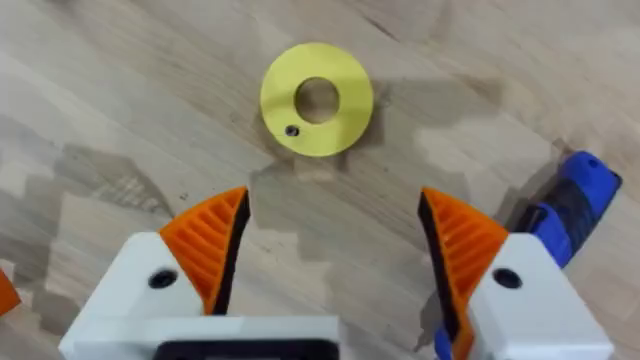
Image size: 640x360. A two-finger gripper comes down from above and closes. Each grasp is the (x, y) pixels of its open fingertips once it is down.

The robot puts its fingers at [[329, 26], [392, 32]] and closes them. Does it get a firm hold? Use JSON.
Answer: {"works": false, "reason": "misses"}

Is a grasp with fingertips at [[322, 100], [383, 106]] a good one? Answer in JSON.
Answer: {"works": true}

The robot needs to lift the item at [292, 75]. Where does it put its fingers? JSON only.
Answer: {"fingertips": [[318, 96], [337, 34]]}

